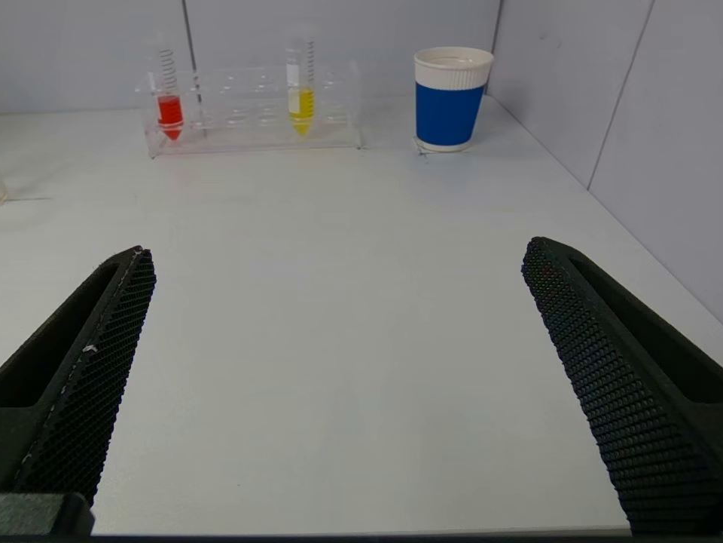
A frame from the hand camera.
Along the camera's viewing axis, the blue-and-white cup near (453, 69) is 463 millimetres out.
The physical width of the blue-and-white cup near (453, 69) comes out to 63 millimetres.
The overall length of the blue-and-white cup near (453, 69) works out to 110 millimetres.
